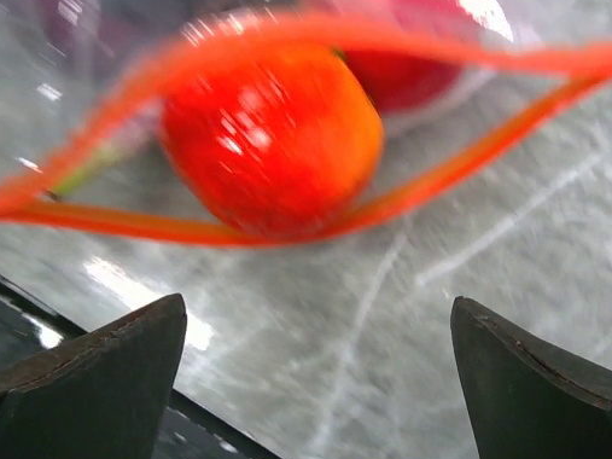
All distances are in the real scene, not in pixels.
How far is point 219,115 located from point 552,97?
177 millimetres

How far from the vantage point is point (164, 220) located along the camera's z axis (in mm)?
230

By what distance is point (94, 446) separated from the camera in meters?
0.096

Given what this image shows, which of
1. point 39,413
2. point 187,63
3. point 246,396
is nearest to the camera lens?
point 39,413

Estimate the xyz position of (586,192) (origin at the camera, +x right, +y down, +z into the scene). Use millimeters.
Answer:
(141, -19, 231)

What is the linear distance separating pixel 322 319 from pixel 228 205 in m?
0.087

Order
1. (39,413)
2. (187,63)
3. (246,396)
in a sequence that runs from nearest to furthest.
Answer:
(39,413), (187,63), (246,396)

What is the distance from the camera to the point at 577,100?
0.776 ft

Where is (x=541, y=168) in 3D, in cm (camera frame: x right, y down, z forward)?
(11.8, -3.1, 23.3)

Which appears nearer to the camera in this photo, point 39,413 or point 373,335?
point 39,413

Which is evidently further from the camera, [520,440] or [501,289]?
[501,289]

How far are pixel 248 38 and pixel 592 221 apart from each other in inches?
7.43

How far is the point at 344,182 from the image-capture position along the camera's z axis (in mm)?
160

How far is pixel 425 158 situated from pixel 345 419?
0.431ft

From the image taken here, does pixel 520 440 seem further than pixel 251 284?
No

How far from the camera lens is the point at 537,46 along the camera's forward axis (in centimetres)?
24.0

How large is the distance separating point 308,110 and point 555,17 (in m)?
0.173

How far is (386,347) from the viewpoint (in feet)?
0.731

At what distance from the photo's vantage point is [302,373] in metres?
0.221

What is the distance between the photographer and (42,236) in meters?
0.229

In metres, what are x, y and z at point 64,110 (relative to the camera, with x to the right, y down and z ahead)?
(-0.116, -0.057, 0.236)

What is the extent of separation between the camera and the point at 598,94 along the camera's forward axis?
0.778 feet

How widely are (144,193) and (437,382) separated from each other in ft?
0.546
